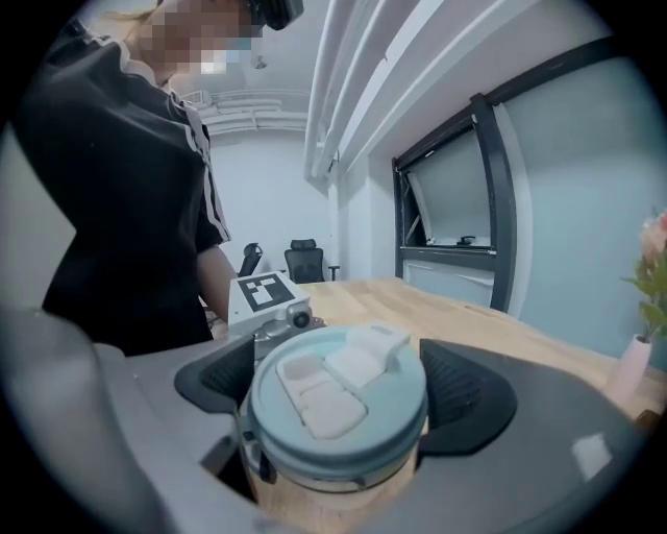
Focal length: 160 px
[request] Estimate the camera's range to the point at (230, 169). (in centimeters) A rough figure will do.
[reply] Roughly 189 centimeters.
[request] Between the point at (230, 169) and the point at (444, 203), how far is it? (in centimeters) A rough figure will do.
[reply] My estimate is 275 centimeters.
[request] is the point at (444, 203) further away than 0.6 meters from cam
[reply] yes
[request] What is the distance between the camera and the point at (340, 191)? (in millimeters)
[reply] It's 1931 millimeters away.
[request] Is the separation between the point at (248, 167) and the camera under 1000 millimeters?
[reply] no
